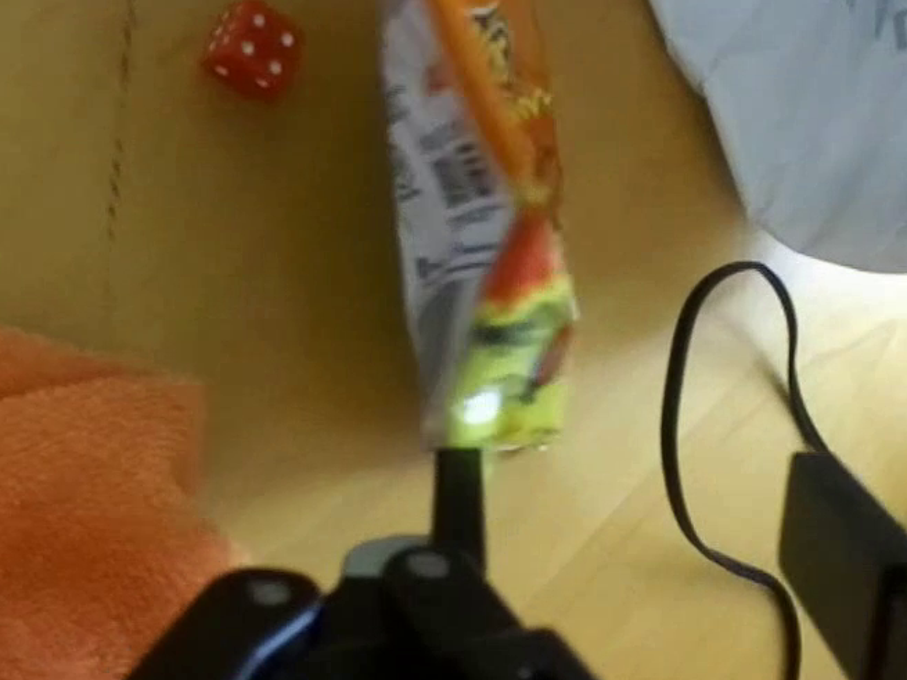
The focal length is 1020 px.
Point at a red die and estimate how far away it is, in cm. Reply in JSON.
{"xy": [255, 47], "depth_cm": 21.8}
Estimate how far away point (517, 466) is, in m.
0.285
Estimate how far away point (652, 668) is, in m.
0.323
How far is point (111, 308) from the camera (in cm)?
21.3
